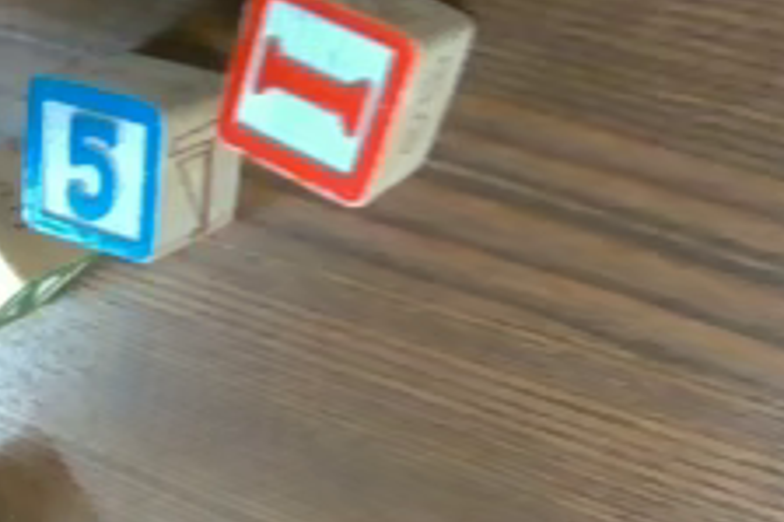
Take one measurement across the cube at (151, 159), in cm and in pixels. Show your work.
Actual span ≈ 3.9 cm
Endpoints: (26, 159), (236, 159)
Span in pixels = 236 − 26 = 210 px
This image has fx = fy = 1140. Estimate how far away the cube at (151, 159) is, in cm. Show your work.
Depth = focal length × actual span ÷ span in pixels = 1140 × 3.9 ÷ 210 = 21.2 cm
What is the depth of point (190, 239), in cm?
22.0
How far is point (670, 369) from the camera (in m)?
0.20
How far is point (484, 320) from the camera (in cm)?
21.4
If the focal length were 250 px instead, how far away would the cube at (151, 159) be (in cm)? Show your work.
Depth = focal length × actual span ÷ span in pixels = 250 × 3.9 ÷ 210 = 4.6 cm
